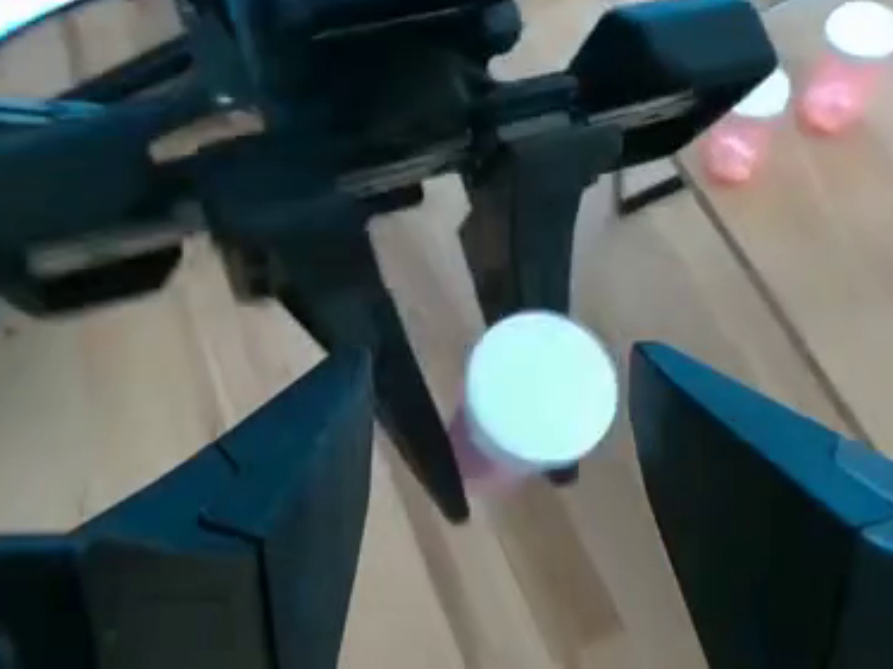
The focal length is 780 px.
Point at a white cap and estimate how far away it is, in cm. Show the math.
Location: (539, 398)
Endpoints: (507, 456), (574, 322)
Size in the image = sqrt((574 - 507)^2 + (456 - 322)^2) = 150 px
True size ≈ 2.6 cm
Depth = focal length * true size / size in the image = 780 * 2.6 / 150 = 13.5 cm
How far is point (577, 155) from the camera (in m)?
0.190
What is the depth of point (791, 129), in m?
0.352
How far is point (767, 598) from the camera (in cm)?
7.2
